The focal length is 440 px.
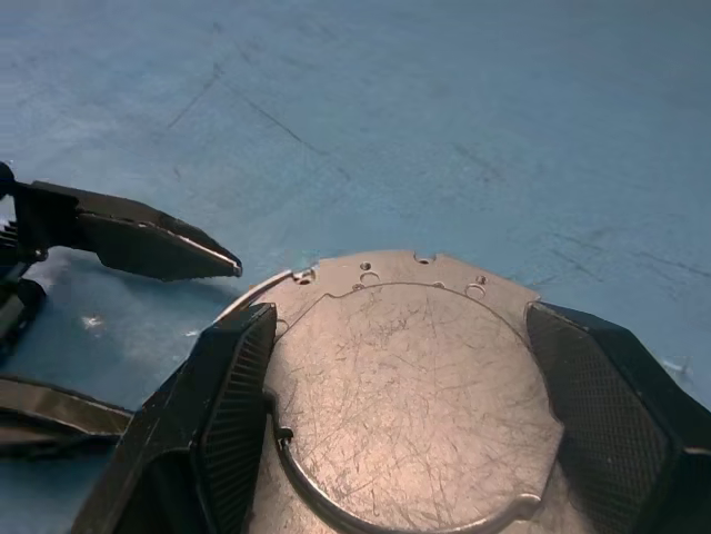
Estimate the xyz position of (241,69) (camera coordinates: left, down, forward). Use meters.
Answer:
(0.064, -0.119, 0.263)

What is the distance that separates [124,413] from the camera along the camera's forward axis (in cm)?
11.2

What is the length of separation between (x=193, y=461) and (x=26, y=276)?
0.157 m

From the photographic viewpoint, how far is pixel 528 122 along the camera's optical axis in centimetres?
22.5

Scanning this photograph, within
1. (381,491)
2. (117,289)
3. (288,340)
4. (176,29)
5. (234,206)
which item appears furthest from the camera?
(176,29)

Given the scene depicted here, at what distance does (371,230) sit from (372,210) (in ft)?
0.039

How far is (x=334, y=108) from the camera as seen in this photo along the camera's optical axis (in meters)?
0.238

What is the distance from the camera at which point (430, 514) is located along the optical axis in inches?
3.01

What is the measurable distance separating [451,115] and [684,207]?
0.115m

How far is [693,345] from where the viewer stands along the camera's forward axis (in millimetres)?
150

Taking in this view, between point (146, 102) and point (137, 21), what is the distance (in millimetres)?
102

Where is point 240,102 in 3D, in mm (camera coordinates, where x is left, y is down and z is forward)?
(59, -91, 242)

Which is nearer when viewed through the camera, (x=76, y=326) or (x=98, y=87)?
(x=76, y=326)

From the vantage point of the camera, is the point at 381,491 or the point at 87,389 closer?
the point at 381,491

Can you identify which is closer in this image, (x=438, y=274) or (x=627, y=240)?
(x=438, y=274)

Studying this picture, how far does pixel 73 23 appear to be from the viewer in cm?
30.0

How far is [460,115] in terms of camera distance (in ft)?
0.758

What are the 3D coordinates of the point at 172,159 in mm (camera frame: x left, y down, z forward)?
(86, -53, 215)

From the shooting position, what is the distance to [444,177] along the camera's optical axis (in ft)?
0.667

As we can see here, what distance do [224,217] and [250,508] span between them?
13.3 centimetres

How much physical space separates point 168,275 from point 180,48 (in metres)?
0.194

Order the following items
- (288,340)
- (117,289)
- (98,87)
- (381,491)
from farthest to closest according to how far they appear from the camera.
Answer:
(98,87), (117,289), (288,340), (381,491)

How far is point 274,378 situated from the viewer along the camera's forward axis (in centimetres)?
9.8
